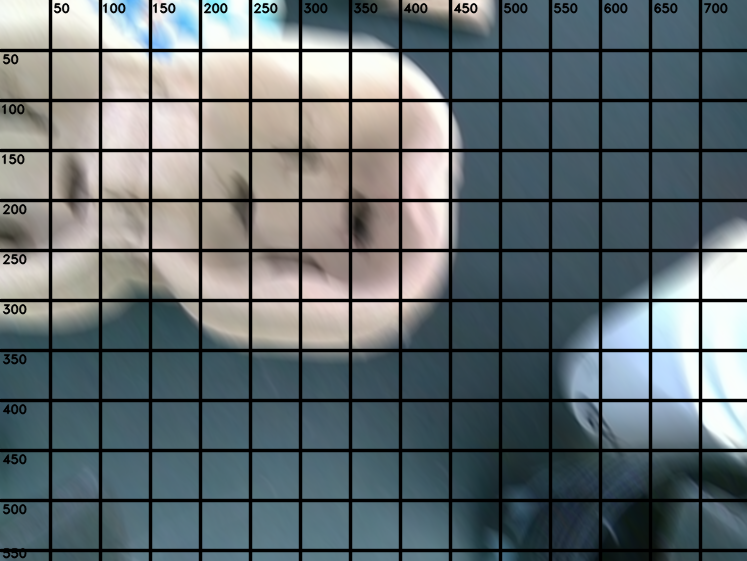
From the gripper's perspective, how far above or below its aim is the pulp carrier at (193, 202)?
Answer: Up by 17 millimetres.
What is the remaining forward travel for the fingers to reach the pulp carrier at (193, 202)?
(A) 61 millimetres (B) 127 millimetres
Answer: B
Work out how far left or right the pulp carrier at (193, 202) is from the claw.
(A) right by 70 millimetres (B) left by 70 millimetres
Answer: B
